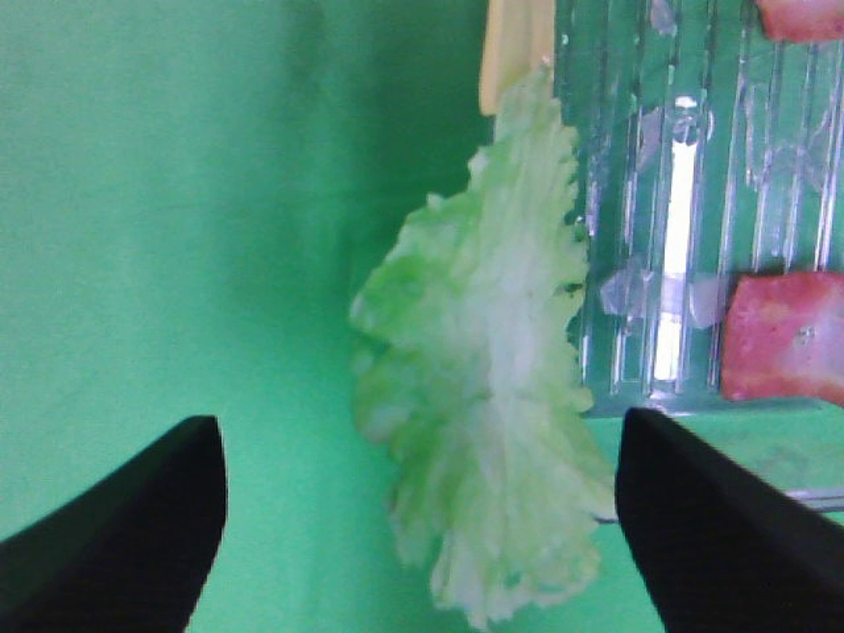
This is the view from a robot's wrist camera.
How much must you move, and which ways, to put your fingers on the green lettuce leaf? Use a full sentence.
The fingertips will meet the green lettuce leaf after a gripper-frame move of 1.1 cm to the right, 0.5 cm up and 1.3 cm forward.
